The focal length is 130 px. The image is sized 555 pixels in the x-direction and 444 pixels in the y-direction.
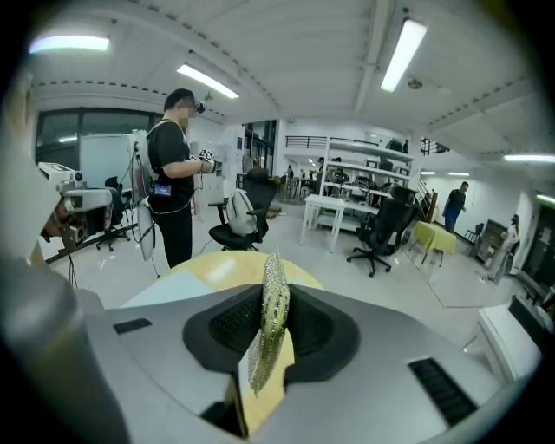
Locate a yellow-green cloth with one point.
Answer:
(270, 316)

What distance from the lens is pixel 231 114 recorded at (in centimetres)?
361.6

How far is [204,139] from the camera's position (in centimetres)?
352.6

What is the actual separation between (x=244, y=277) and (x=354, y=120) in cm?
438.6

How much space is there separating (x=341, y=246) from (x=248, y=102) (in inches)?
169.21

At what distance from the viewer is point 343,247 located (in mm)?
2302

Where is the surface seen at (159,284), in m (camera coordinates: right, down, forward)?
(-0.323, 0.179, 0.280)

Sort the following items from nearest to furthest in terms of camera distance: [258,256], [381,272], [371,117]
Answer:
1. [258,256]
2. [381,272]
3. [371,117]

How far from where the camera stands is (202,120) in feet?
10.592

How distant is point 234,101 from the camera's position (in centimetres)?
278.1

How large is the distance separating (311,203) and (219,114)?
442.9cm

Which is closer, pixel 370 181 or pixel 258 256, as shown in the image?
pixel 258 256

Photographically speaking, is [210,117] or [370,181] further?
[210,117]

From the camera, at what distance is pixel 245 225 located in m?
1.322

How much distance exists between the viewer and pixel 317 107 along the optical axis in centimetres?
280.0

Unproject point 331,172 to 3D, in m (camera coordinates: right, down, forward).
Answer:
(1.281, -1.113, 2.764)

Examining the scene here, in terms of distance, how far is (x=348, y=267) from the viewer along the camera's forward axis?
5.703 ft

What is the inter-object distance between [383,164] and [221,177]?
4.461 m
